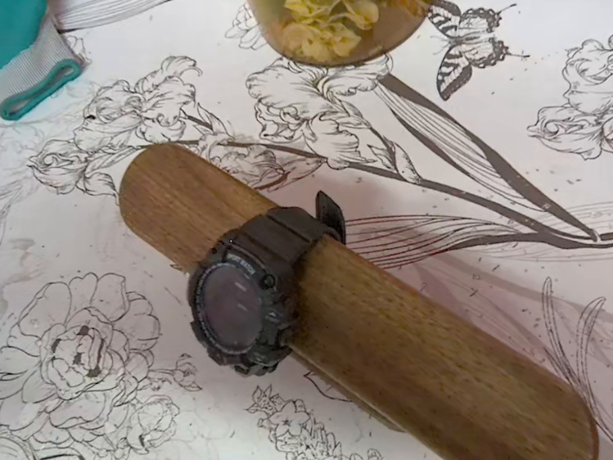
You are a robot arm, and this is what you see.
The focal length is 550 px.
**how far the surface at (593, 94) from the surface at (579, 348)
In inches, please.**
6.5 in

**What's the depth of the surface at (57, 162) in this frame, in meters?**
0.443 m

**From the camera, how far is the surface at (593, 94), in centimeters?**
35.3 cm

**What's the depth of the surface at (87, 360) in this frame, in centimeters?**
35.7 cm

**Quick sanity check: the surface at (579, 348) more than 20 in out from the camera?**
Nope

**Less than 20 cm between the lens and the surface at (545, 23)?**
Nope

